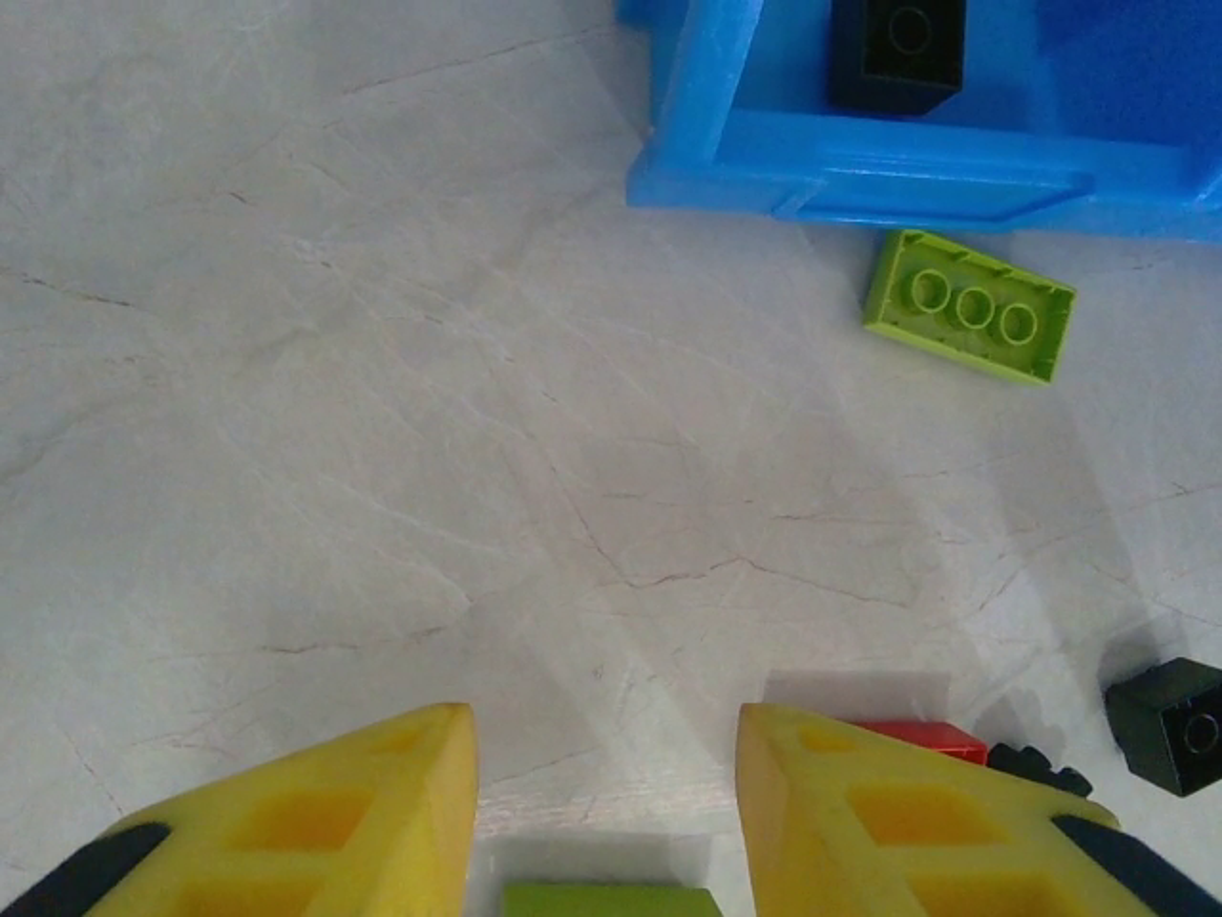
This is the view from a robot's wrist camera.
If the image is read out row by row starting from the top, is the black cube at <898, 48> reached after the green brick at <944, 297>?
No
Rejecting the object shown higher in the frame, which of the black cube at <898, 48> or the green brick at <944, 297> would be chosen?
The green brick
